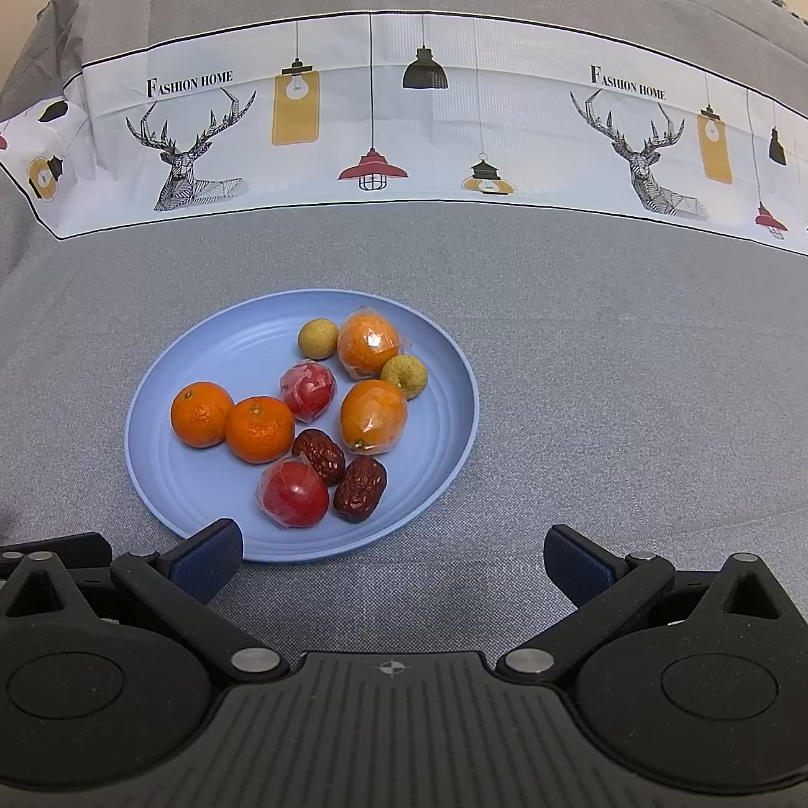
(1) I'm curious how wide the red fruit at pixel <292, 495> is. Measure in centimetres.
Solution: 3.1cm
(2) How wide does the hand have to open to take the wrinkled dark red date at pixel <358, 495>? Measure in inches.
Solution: 0.8in
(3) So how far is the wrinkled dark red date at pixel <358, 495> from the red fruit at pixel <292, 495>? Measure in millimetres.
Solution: 31mm
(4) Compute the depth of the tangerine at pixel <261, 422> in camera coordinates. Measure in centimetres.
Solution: 23.4cm
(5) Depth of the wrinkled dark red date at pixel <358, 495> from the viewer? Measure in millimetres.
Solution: 217mm
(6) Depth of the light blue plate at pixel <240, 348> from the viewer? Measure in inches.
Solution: 12.1in
